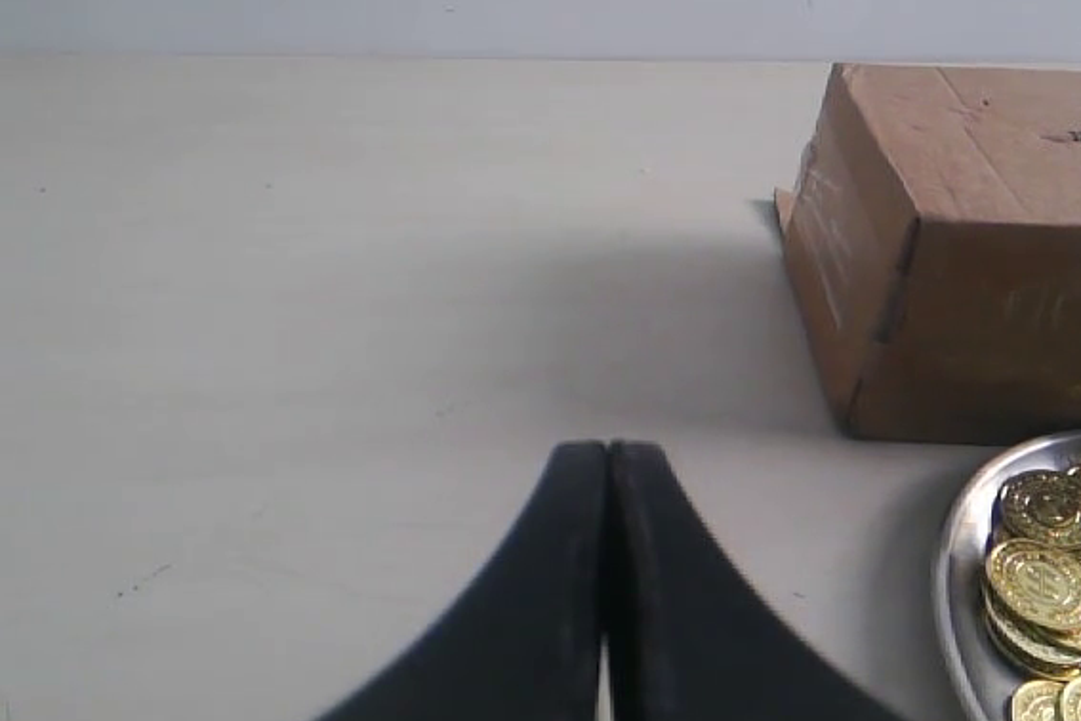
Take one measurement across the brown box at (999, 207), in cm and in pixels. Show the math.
Actual size ≈ 16.3 cm
Edge pixels: (999, 69), (999, 441)
Size in the image = 441 − 69 = 372 px
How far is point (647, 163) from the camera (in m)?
0.56
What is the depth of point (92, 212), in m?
0.49
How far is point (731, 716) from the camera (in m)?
0.06
